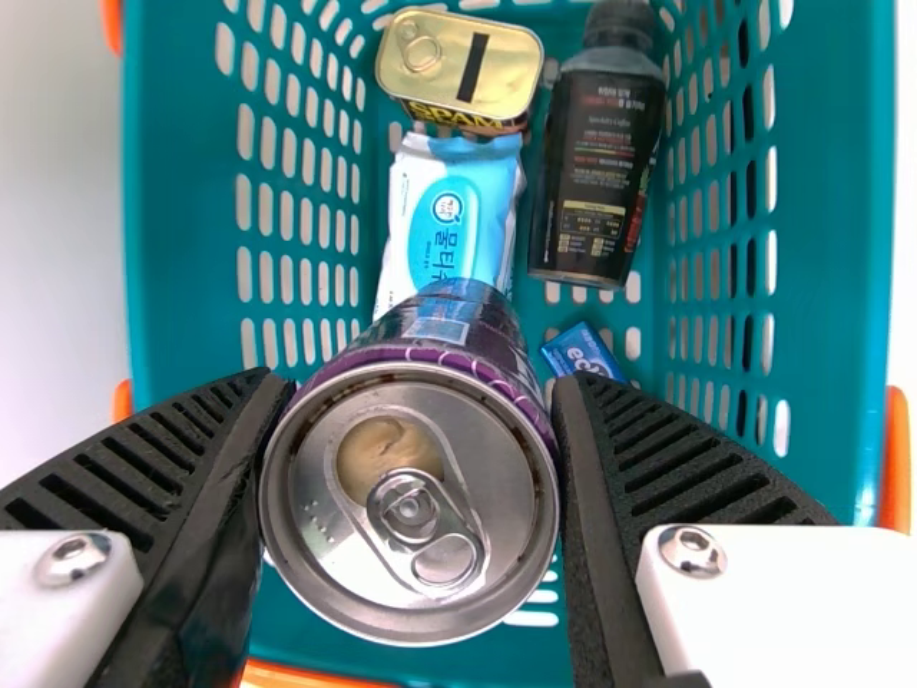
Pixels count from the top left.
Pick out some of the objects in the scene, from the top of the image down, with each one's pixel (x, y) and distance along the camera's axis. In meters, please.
1. spam can: [472, 75], 0.335 m
2. black sauce bottle: [603, 126], 0.307 m
3. teal plastic basket: [260, 135], 0.272 m
4. wet wipes pack: [453, 201], 0.336 m
5. spam can: [409, 492], 0.100 m

